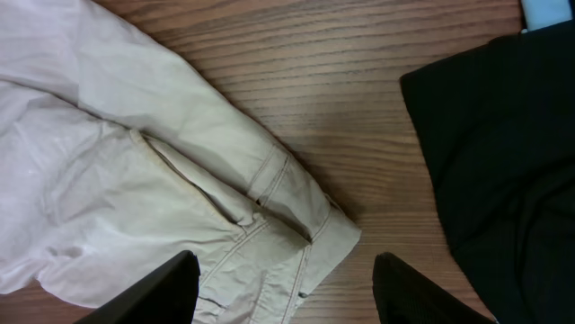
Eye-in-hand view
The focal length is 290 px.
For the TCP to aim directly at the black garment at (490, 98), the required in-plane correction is 174 mm right and 17 mm up.
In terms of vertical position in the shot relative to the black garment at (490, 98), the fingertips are further down.
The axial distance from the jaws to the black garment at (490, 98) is 176 mm.
